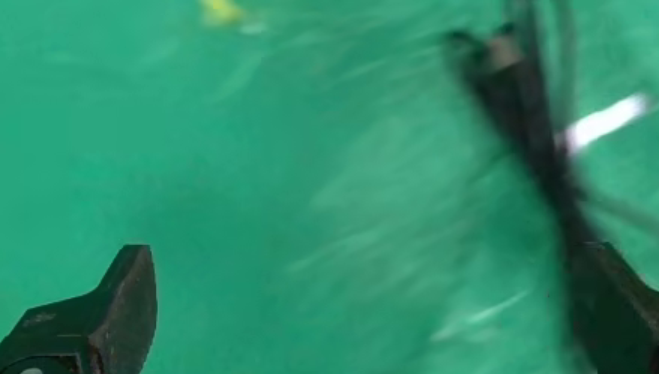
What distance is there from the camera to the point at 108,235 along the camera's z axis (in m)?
0.204

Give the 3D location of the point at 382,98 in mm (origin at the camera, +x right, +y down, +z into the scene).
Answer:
(17, -29, 217)

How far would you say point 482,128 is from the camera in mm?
217

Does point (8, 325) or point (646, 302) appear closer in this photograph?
point (646, 302)

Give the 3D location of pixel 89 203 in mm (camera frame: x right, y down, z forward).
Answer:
(-76, 5, 206)

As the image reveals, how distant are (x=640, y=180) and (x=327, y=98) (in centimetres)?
10.6

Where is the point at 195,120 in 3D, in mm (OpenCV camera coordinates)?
(-43, -21, 212)

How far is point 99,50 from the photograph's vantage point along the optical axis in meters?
0.214

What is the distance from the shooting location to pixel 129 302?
0.421 ft

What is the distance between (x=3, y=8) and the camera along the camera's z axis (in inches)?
8.40

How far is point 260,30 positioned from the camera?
218 mm

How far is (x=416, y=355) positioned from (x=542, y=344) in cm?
4.1

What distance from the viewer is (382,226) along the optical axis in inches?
8.26

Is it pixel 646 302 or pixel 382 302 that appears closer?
pixel 646 302

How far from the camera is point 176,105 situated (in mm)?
212

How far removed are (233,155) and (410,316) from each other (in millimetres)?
76

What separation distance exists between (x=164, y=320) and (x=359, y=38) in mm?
111

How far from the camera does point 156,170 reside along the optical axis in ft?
0.684

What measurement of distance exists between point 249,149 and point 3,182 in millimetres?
78

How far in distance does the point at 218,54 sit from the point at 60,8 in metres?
0.053

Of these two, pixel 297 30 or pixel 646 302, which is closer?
pixel 646 302
